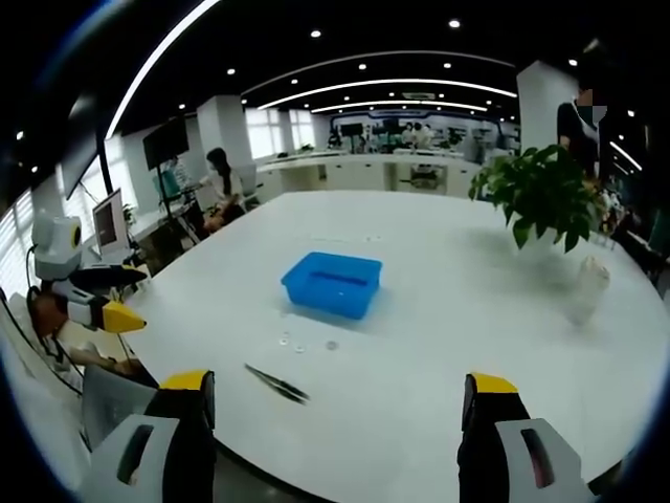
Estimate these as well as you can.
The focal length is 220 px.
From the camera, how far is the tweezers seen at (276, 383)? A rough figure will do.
Approximately 29 centimetres.

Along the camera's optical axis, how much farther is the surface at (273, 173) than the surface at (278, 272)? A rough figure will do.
Approximately 257 centimetres.

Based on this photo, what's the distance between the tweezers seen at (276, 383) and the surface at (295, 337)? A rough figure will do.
Approximately 9 centimetres.

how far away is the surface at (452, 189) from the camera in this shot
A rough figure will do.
Approximately 221 centimetres.

